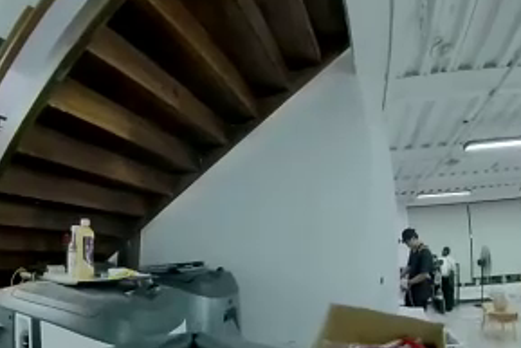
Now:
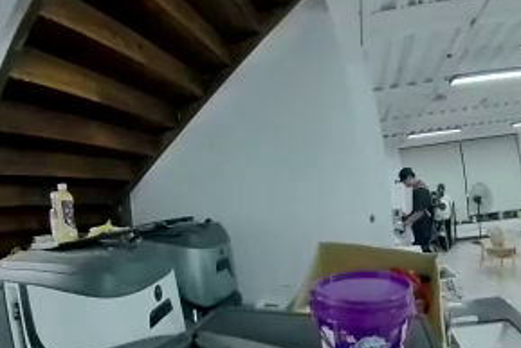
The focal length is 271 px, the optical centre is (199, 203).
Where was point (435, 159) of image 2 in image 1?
[442, 220]
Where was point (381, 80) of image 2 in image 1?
[396, 140]
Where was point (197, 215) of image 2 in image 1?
[208, 261]
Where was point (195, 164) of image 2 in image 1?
[211, 210]
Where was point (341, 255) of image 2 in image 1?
[349, 317]
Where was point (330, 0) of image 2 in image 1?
[359, 65]
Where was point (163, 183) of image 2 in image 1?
[175, 223]
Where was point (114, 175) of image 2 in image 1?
[128, 210]
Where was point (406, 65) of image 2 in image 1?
[423, 128]
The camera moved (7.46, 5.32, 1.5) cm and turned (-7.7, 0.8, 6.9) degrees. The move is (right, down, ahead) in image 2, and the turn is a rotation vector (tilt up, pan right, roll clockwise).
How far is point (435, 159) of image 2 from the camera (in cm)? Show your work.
Same point in image 1: (442, 220)
Lens distortion: too large to triangulate
Estimated depth ≈ 425.8 cm
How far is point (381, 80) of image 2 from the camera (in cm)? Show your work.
Same point in image 1: (396, 140)
Lens distortion: too large to triangulate
Estimated depth ≈ 306.0 cm
